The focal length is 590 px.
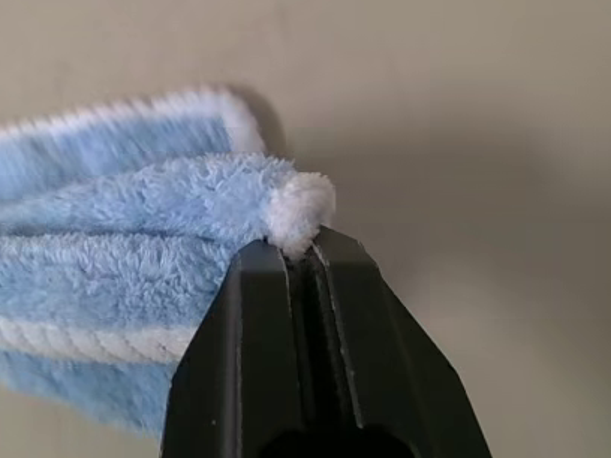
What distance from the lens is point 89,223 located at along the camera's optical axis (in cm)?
12.8

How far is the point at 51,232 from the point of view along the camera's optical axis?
0.135 m

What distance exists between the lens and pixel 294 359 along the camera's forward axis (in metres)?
0.066

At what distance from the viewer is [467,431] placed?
0.211 ft

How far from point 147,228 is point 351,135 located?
5.7 centimetres

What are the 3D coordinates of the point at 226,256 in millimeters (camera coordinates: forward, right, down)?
(105, -14, 5)

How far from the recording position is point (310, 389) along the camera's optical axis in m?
0.070

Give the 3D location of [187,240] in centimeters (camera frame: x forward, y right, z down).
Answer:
(11.1, -2.2, 0.2)

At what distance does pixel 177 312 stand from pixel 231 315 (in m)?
0.043

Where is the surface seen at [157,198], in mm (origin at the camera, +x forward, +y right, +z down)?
(118, -30, -6)

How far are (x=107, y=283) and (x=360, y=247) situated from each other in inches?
2.33

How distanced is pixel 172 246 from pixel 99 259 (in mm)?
19

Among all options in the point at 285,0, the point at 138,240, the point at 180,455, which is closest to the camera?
the point at 180,455

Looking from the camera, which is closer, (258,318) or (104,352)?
(258,318)

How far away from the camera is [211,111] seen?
0.465ft

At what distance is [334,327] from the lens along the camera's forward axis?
7.0cm

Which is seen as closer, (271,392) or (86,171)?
(271,392)

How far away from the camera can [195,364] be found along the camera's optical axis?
0.220ft

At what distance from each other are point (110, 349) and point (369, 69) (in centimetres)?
9.3

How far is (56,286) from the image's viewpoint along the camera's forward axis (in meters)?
0.125

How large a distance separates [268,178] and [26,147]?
0.094 m

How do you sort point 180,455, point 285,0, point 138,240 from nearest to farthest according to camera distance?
1. point 180,455
2. point 138,240
3. point 285,0
